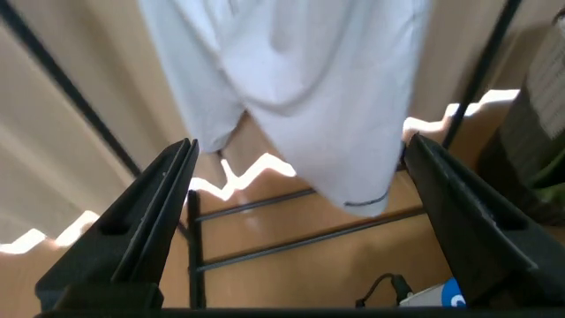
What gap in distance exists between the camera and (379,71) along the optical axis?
332 mm

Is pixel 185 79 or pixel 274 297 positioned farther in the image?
pixel 274 297

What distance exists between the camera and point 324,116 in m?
0.442

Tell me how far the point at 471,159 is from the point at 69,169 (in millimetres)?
1311

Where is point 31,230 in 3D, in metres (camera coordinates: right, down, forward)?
(-0.852, 0.248, 1.003)

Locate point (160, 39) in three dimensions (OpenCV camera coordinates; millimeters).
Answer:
(-228, -234, 564)

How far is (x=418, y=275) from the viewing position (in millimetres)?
815

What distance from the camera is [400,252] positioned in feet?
2.826

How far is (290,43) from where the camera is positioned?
38.4cm

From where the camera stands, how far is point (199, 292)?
2.781 feet

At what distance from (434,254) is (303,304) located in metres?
0.412

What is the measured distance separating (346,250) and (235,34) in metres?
0.703

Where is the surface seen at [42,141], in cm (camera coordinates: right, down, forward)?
(-59.6, -4.5, 73.5)

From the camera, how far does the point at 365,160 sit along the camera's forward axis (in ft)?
1.567

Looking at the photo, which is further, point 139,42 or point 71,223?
point 71,223

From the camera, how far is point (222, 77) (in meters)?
0.657

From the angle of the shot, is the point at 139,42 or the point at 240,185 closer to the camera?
the point at 139,42

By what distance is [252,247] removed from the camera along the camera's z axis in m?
0.943

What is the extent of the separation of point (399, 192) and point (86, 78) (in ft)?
3.214

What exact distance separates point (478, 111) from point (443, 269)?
2.172ft

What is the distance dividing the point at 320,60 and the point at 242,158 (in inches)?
25.23

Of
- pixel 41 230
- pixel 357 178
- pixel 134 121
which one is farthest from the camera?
pixel 41 230

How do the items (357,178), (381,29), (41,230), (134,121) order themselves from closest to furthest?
1. (381,29)
2. (357,178)
3. (134,121)
4. (41,230)
